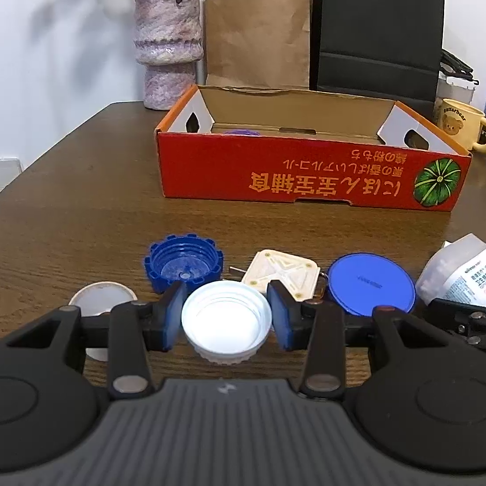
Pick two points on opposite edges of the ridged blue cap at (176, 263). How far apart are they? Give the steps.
True size ≈ 5.5 cm
Opposite edges: (144, 266), (223, 260)
Size in pixels = √((223 - 144)² + (266 - 260)²) = 79 px
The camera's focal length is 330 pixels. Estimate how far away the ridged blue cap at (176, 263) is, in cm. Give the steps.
Depth = focal length × true size / size in pixels = 330 × 5.5 / 79 = 23.0 cm
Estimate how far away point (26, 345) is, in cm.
7.3
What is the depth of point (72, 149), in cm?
45.6
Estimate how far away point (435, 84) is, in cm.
53.2
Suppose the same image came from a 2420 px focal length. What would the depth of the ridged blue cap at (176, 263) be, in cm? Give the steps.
Depth = focal length × true size / size in pixels = 2420 × 5.5 / 79 = 168.5 cm
